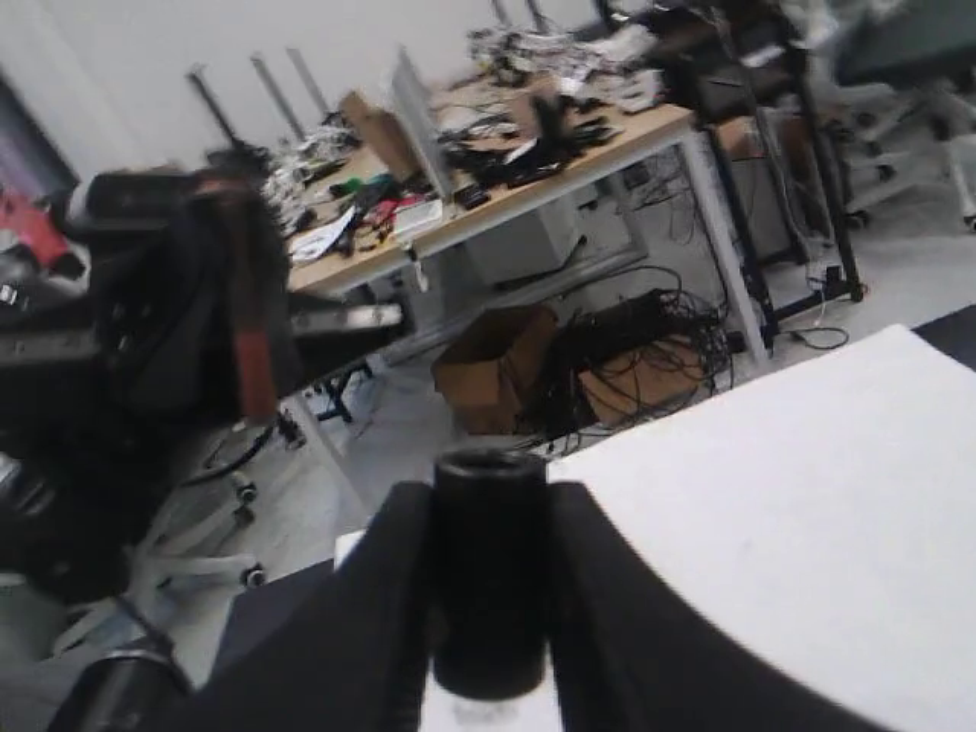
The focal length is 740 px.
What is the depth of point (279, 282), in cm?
22.1
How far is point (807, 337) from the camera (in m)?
2.051
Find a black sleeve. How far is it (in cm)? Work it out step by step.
Location: (488, 586)
Endpoints: (488, 448), (495, 700)
Span in the image = √((495 - 488)² + (700 - 448)²) = 252 px
Real span ≈ 3.5 cm
Depth = focal length × real span / span in the image = 740 × 3.5 / 252 = 10.3 cm
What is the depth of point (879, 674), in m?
0.441
